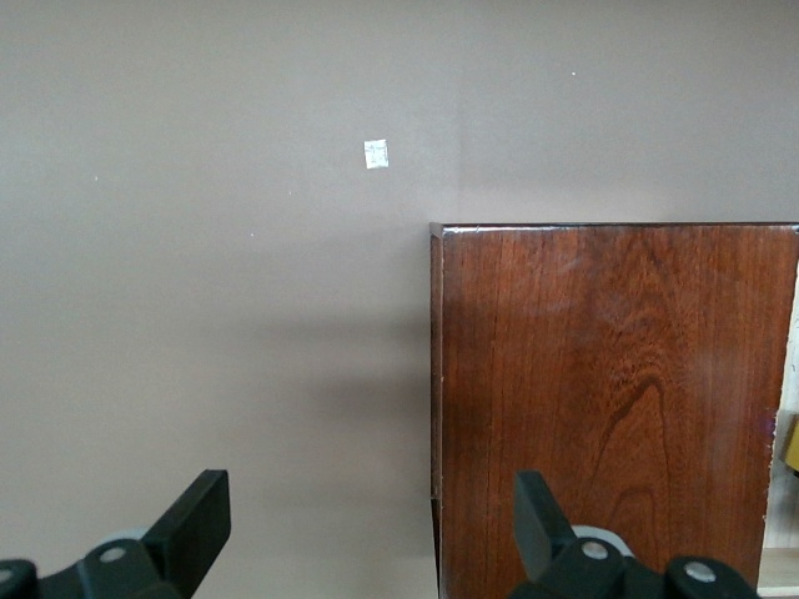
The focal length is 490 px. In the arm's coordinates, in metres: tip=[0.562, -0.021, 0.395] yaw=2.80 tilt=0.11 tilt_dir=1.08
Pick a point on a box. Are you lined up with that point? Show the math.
Box: at (612, 399)
Where the gripper would land: (399, 291)
Gap right in the image ≈ 0.162 m
Gap up in the image ≈ -0.051 m
Image right, in the arm's axes = (cos(yaw), sin(yaw)) = (cos(2.80), sin(2.80)) = (-0.942, 0.335)
Image up, in the arm's axes = (-sin(yaw), cos(yaw)) = (-0.335, -0.942)
Move = gap right × image right + gap up × image up = 0.162 × (-0.942, 0.335) + (-0.051) × (-0.335, -0.942) = (-0.136, 0.102) m
New position = tip + move = (0.562, -0.021) + (-0.136, 0.102) = (0.426, 0.081) m
Length of the move = √((-0.136)² + 0.102²) = 0.170 m
Lined up (within 0.02 m)? 0.170 ≥ 0.02, so no
